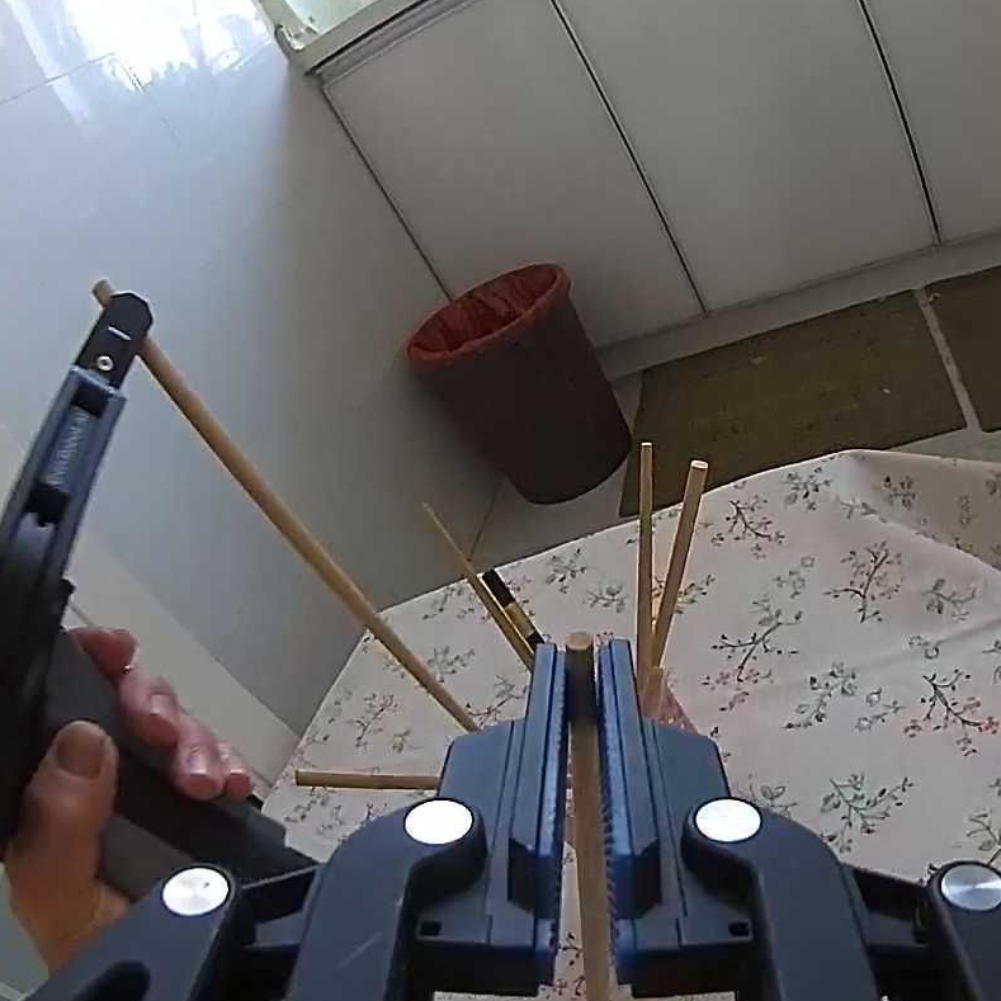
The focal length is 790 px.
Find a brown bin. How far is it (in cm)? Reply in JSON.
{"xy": [508, 358], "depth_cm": 103.9}
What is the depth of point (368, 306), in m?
1.114
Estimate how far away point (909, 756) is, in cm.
38.2
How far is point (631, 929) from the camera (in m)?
0.068
